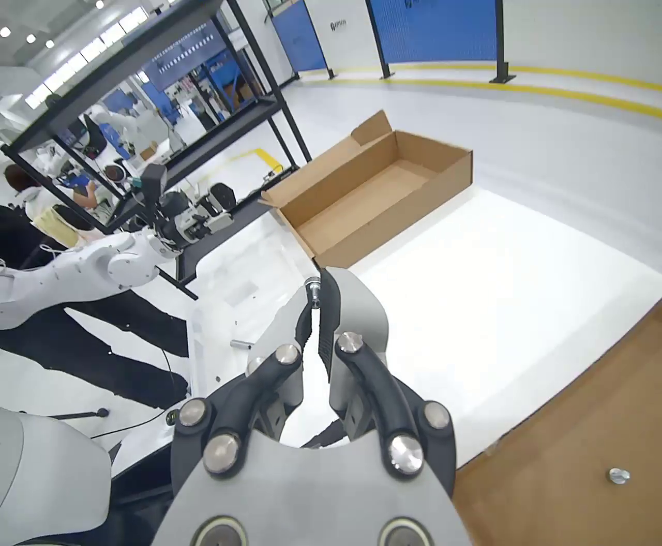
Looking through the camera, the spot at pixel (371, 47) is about 88.3in away.
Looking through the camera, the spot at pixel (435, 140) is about 17.6in away.
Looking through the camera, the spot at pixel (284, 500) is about 1.9in away.
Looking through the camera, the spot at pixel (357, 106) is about 88.9in away.
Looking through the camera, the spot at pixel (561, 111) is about 45.1in away.
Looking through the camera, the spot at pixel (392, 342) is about 13.1in away.
